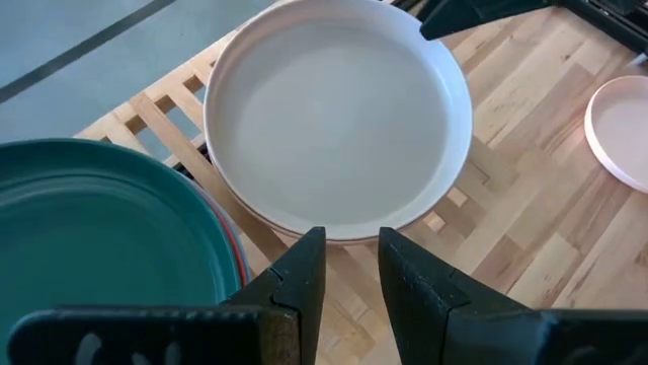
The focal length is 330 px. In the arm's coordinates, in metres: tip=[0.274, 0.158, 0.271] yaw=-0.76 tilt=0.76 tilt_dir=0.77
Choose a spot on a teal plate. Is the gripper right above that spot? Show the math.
Teal plate: at (101, 243)
Going straight down, the gripper lands at: (337, 284)
Error right in the image ≈ -0.135 m
Error up in the image ≈ 0.018 m
Image right, in the arm's axes = (cos(yaw), sin(yaw)) = (cos(-0.76), sin(-0.76)) = (0.725, -0.689)
Image up, in the arm's axes = (-sin(yaw), cos(yaw)) = (0.689, 0.725)
Move = error right × image right + error up × image up = -0.135 × (0.725, -0.689) + 0.018 × (0.689, 0.725) = (-0.085, 0.106) m
Target = tip + move = (0.274, 0.158) + (-0.085, 0.106) = (0.189, 0.264) m
Distance to move = √((-0.085)² + 0.106²) = 0.136 m
Lined up (within 0.02 m)? 0.136 ≥ 0.02, so no
